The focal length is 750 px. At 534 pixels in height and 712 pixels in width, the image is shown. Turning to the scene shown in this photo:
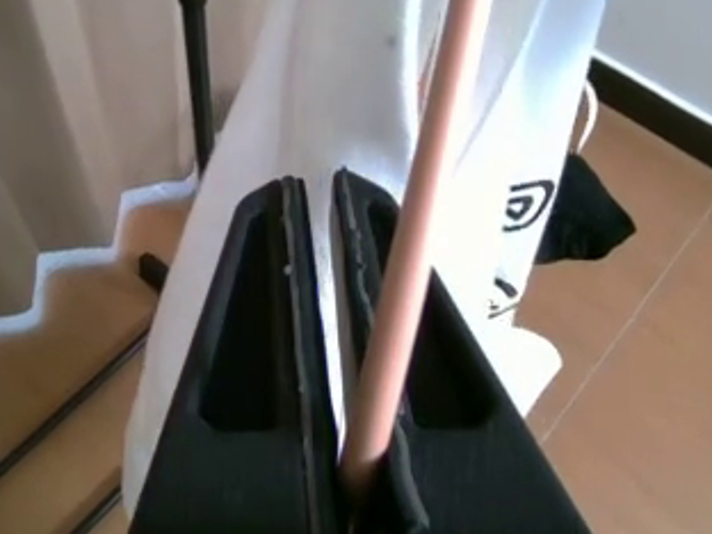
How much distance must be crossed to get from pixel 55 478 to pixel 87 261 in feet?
1.31

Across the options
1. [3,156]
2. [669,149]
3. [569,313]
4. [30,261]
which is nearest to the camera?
[3,156]

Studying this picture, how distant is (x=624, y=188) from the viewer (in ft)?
5.21

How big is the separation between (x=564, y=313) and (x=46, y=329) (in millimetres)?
929

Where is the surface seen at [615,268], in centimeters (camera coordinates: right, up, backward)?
(47.8, 0.1, -148.5)

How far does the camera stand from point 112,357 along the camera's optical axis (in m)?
1.26

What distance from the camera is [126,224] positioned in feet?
4.57

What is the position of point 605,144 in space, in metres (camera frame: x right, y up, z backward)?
(0.515, 0.259, -1.642)

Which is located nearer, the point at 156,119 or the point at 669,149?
the point at 156,119

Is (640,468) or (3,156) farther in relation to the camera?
(640,468)

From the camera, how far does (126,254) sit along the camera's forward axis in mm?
1365

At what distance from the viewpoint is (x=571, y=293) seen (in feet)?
4.73

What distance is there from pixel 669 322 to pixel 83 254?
3.514 feet

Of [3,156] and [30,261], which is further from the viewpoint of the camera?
[30,261]

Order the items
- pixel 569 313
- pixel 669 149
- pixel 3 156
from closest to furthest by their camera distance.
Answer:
pixel 3 156 < pixel 569 313 < pixel 669 149

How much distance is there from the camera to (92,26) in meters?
1.02

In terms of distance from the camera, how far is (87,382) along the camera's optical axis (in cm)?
122.4

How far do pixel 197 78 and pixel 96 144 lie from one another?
45.1cm

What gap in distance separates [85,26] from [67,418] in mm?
629

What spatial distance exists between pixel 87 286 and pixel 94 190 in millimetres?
230

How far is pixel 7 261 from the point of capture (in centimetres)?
111.9

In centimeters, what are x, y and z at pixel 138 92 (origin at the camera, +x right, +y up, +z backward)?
(-35.4, 28.4, -117.0)

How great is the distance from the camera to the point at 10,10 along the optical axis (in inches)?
32.41
